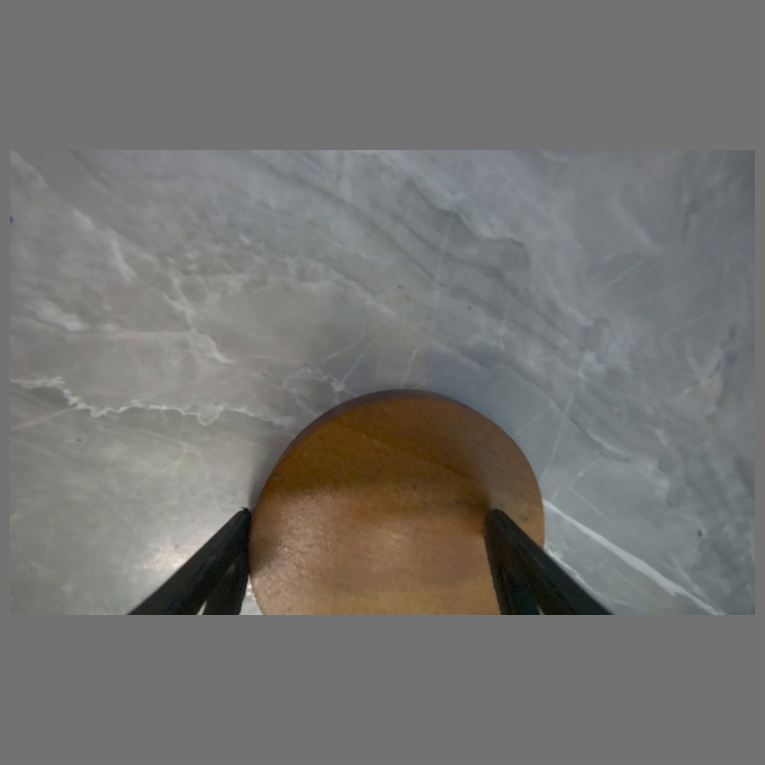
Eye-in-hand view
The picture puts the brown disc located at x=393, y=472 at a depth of 8.9 centimetres.
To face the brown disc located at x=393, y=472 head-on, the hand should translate 0.8 centimetres to the right and 2.0 centimetres up.
